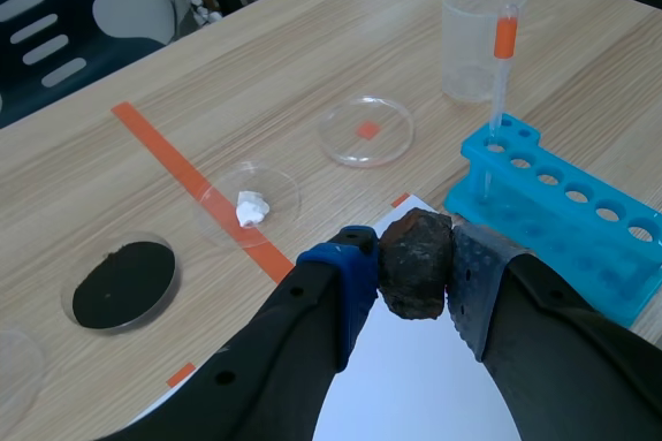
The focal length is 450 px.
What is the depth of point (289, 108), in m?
0.462
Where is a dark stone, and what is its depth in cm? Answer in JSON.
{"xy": [416, 246], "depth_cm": 14.0}
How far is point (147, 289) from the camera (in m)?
0.343
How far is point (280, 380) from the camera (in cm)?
8.3
